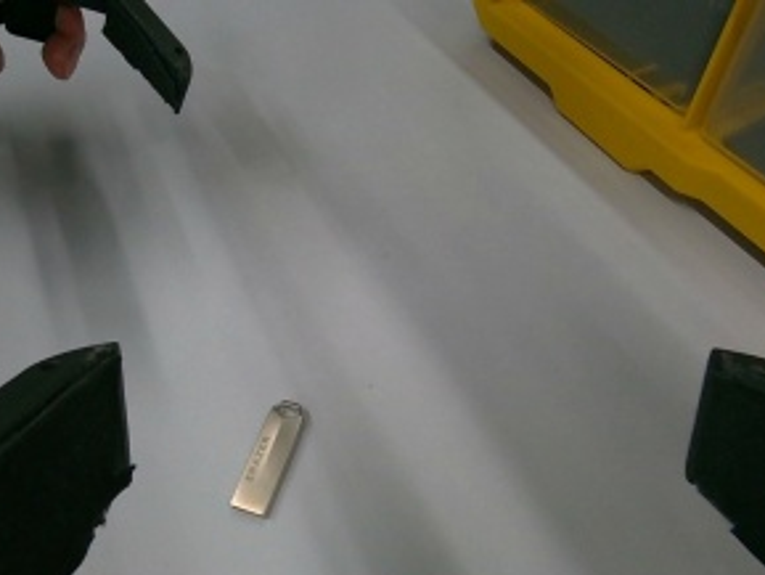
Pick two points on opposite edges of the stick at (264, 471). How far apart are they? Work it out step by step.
Actual size ≈ 3.9 cm
Edge pixels: (248, 511), (293, 401)
Size in pixels = √((293 − 248)² + (511 − 401)²) = 119 px
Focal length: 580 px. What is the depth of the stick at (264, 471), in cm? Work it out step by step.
Distance = focal length × actual size ÷ size in pixels = 580 × 3.9 ÷ 119 = 19.0 cm
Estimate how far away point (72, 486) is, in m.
0.07
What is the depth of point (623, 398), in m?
0.19
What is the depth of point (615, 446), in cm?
18.0
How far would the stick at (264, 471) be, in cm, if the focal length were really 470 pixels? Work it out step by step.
Distance = focal length × actual size ÷ size in pixels = 470 × 3.9 ÷ 119 = 15.4 cm
